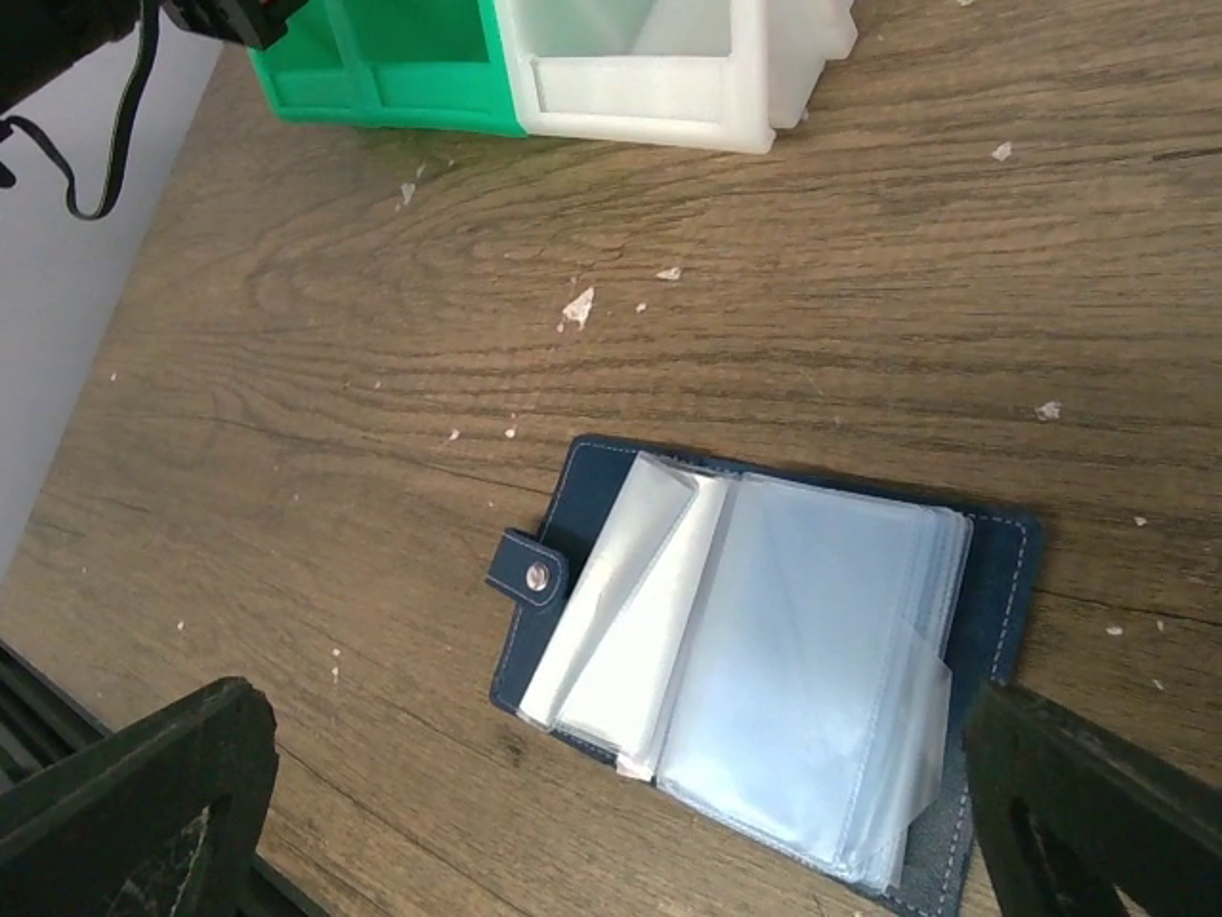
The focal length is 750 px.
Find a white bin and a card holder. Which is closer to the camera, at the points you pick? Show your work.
White bin: at (715, 75), depth ≈ 24.2 cm
Card holder: at (999, 568), depth ≈ 18.7 cm
Comparison: 18.7 < 24.2
Answer: card holder
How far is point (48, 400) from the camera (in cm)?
62.6
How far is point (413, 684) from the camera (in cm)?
29.7
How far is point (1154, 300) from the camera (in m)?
0.192
